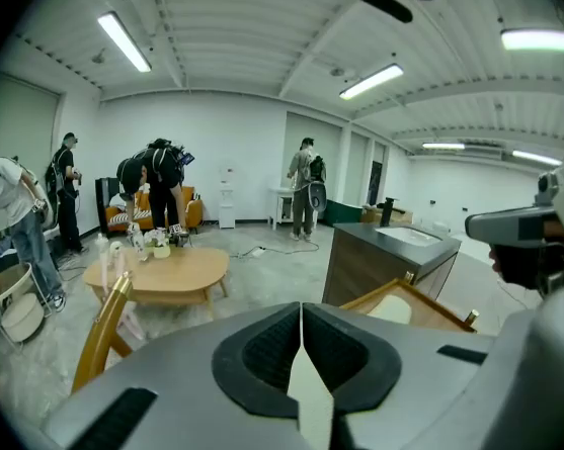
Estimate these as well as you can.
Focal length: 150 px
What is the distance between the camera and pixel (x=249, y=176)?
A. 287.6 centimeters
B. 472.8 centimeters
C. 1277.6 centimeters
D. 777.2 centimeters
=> A
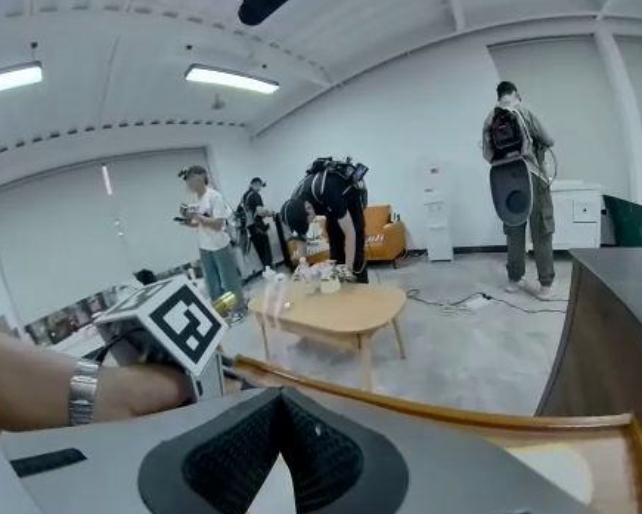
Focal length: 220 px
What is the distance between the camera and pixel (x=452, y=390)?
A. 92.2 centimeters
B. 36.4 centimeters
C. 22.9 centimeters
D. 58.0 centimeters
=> A
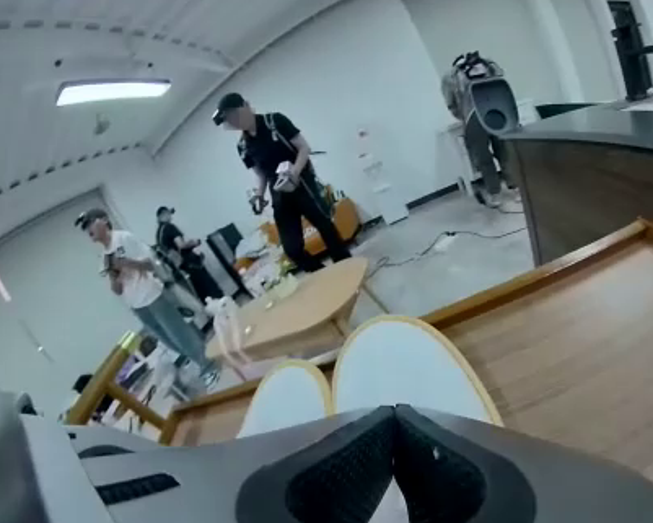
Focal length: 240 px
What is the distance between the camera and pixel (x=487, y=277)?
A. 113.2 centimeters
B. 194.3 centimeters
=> A
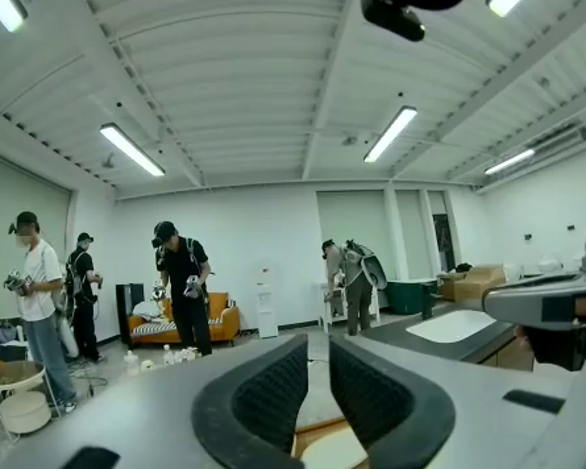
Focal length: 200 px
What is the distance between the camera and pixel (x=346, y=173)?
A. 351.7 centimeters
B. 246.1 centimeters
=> A
